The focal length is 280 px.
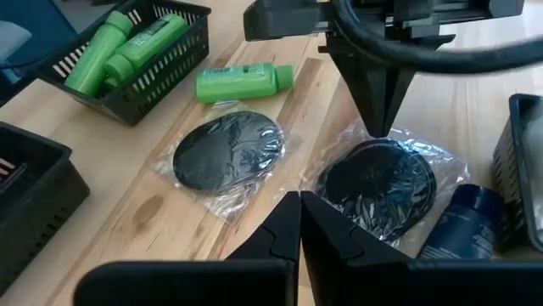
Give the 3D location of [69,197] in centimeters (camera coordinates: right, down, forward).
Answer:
(-16.4, 3.5, 21.5)

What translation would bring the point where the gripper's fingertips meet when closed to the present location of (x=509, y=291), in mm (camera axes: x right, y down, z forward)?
(20, 0, -73)

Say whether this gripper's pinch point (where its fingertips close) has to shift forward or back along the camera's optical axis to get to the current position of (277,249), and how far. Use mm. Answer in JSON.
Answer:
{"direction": "back", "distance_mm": 48}

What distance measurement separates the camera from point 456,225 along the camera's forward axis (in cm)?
17.2

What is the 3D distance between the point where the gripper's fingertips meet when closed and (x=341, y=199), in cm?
10.9

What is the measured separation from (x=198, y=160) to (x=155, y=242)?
0.240 ft

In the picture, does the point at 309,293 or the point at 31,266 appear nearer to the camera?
the point at 309,293

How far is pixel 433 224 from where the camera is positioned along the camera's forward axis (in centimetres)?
19.4

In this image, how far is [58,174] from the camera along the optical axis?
0.646 feet

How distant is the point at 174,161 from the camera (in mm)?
243

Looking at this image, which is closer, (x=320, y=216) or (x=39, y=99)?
(x=320, y=216)

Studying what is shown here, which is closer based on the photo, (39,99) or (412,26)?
(412,26)

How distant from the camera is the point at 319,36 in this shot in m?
0.339

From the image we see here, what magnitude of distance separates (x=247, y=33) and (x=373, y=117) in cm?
10.7

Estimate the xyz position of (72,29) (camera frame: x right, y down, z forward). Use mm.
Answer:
(-1479, -893, 1968)

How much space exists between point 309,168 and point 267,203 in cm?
4.6

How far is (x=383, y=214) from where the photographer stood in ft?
0.655

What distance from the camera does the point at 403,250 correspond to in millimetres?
187

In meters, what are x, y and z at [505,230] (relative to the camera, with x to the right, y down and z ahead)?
(0.141, 0.048, 0.169)

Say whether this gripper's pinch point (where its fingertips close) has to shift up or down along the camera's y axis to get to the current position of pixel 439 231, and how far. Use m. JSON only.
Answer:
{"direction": "down", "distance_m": 0.032}

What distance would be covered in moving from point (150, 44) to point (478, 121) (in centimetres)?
32.2

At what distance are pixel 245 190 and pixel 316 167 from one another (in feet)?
0.205

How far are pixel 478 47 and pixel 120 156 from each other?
393mm

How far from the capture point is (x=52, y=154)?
0.692 feet

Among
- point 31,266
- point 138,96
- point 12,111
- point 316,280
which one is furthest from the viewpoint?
point 12,111

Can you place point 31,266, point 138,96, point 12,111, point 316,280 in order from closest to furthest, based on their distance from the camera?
point 316,280 < point 31,266 < point 138,96 < point 12,111

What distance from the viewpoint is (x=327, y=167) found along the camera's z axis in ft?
0.752
